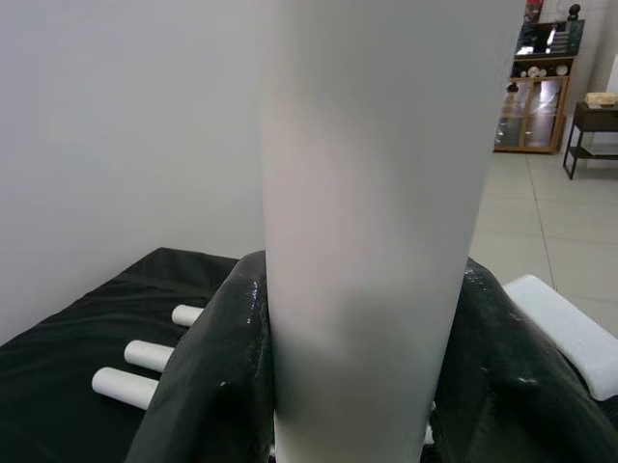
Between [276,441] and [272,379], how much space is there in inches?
0.84

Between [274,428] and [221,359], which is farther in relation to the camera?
[274,428]

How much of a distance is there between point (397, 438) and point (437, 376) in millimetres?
14

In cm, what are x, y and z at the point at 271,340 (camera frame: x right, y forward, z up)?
(-0.8, 6.8, -1.9)

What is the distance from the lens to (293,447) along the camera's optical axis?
77 mm

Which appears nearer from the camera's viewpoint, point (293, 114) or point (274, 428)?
point (293, 114)

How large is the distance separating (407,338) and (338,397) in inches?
0.61

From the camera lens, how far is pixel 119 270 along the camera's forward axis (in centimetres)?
63.3

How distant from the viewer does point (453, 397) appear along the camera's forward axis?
0.07 metres

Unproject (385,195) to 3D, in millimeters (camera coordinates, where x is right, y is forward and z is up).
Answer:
(8, 52, 5)

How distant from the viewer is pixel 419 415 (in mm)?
70

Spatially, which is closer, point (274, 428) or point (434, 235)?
point (434, 235)

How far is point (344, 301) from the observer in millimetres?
57

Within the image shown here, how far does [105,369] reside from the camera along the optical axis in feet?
1.42

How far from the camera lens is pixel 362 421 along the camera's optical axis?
0.07m

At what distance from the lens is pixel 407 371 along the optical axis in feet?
0.21

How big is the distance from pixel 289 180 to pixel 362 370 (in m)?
0.03

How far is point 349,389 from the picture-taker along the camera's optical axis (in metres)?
0.06

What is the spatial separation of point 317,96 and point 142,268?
0.68 metres

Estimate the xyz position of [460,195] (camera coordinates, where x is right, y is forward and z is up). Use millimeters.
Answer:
(19, 55, 5)
